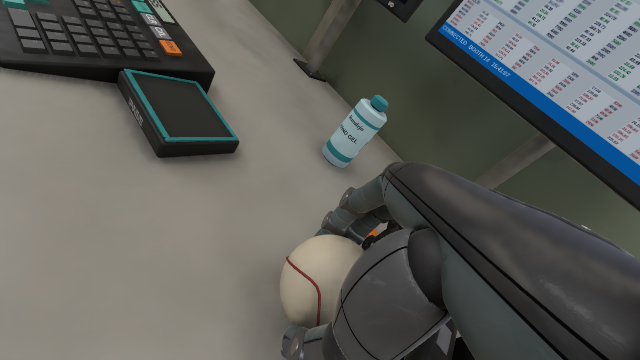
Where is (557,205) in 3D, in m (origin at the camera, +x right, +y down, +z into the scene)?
(0.555, 0.060, 0.577)

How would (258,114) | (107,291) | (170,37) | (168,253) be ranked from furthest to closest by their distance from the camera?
(258,114)
(170,37)
(168,253)
(107,291)

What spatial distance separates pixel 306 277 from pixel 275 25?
1079 mm

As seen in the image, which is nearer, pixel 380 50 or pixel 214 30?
pixel 214 30

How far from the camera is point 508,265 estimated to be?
0.058 meters

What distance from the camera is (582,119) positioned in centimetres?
32.4

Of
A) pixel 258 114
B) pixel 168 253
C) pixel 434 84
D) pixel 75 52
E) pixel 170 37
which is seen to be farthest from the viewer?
pixel 434 84

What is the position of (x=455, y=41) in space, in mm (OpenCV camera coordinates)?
(215, -219, 391)

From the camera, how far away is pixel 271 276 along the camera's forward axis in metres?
0.229

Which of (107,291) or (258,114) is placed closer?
(107,291)

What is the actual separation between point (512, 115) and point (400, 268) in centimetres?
70.7

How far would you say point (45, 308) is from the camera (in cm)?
13.7

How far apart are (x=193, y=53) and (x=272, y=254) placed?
299mm

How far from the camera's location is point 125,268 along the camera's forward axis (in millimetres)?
170

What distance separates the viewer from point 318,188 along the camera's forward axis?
37.3cm

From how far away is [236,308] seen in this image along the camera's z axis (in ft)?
0.635

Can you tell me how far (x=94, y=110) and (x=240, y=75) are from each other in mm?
284

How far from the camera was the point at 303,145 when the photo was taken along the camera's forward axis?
17.21 inches

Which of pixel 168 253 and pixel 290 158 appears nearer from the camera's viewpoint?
pixel 168 253

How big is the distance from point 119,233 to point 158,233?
0.080 ft

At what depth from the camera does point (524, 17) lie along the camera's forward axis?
34.2 cm

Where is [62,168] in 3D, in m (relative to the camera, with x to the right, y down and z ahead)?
(-0.197, -0.009, 0.189)

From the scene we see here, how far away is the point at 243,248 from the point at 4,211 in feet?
0.505
